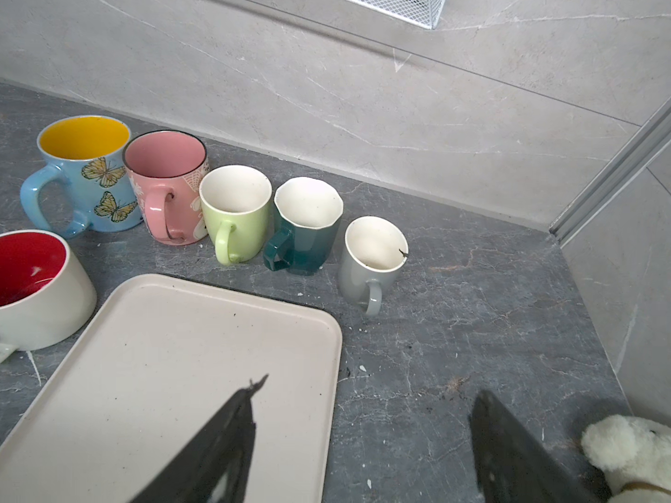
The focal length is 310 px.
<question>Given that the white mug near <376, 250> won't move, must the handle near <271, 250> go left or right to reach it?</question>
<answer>Right.</answer>
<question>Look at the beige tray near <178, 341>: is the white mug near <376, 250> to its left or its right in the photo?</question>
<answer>Right.</answer>
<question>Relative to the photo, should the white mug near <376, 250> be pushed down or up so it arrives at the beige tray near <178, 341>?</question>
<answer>Down.</answer>
